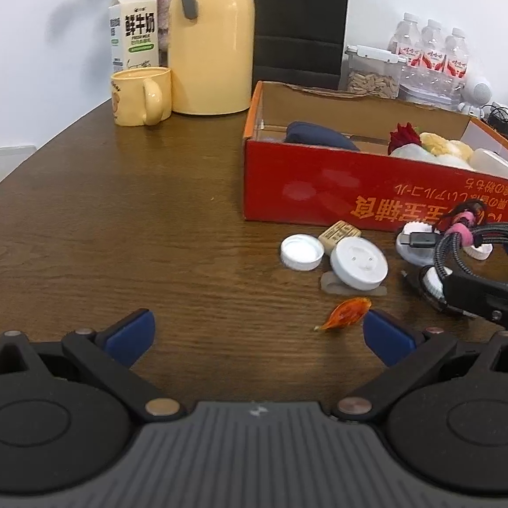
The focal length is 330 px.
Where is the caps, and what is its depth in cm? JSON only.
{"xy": [301, 252], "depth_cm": 23.0}
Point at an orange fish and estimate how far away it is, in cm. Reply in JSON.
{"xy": [347, 313], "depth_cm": 18.6}
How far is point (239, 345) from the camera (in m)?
0.177
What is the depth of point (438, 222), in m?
0.256
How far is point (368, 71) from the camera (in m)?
0.550
